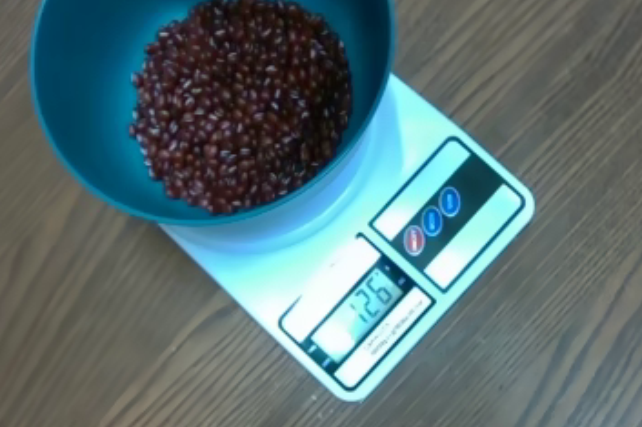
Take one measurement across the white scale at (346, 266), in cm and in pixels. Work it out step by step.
Physical size ≈ 15.2 cm
Opposite edges: (257, 318), (451, 121)
Size in pixels = √((451 − 257)² + (318 − 121)²) = 276 px
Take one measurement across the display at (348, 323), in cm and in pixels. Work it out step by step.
Physical size ≈ 5.2 cm
Opposite edges: (324, 350), (390, 279)
Size in pixels = √((390 − 324)² + (350 − 279)²) = 97 px
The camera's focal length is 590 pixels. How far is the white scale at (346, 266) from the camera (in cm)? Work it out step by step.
Distance from the camera = focal length × physical size ÷ size in pixels = 590 × 15.2 ÷ 276 = 32.5 cm
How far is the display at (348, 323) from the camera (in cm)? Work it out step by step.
Distance from the camera = focal length × physical size ÷ size in pixels = 590 × 5.2 ÷ 97 = 31.6 cm
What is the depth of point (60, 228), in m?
0.370
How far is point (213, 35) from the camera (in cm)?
31.4
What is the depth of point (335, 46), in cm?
31.2
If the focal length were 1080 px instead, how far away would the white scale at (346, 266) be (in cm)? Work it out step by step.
Distance from the camera = focal length × physical size ÷ size in pixels = 1080 × 15.2 ÷ 276 = 59.5 cm
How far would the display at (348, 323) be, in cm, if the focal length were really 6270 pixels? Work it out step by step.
Distance from the camera = focal length × physical size ÷ size in pixels = 6270 × 5.2 ÷ 97 = 336.1 cm
